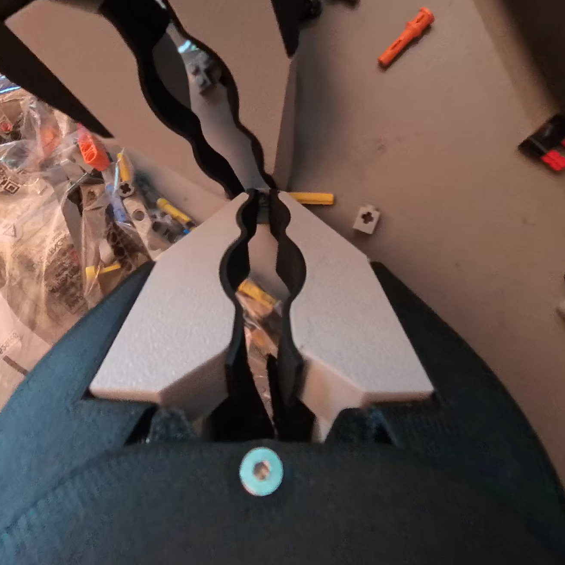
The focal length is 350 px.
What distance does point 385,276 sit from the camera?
0.092m

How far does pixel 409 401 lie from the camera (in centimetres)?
6.8

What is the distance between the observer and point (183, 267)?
92 mm

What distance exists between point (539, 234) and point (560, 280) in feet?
0.060

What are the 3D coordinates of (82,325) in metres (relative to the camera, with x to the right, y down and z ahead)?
(-0.044, 0.009, 0.076)

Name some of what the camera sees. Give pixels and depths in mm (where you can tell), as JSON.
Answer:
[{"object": "small grey connector", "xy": [261, 205], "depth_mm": 129}, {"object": "grey table", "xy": [411, 130], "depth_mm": 139}, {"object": "orange pin", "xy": [405, 36], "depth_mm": 128}, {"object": "yellow axle", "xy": [312, 198]}, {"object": "white cross-hole cube", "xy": [366, 219], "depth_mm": 148}]

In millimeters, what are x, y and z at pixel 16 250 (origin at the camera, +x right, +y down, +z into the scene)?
(-137, -18, 171)

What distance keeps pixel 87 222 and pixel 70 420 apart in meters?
0.130

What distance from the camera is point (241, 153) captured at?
0.519ft

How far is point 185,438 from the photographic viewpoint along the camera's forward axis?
60 millimetres

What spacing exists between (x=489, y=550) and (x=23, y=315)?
0.649ft

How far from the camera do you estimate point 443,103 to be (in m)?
0.134

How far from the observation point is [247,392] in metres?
0.167

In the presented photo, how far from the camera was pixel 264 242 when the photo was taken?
16.3cm

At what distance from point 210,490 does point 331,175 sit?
0.421 feet
